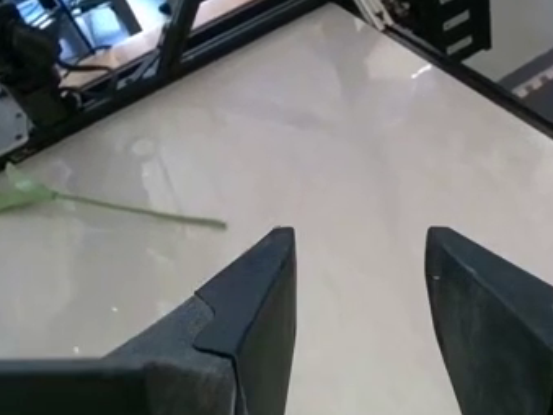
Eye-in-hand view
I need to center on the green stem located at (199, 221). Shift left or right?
left
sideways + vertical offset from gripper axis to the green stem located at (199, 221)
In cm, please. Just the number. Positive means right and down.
[-10.7, 14.6]
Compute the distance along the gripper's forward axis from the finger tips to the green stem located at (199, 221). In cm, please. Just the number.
31.1
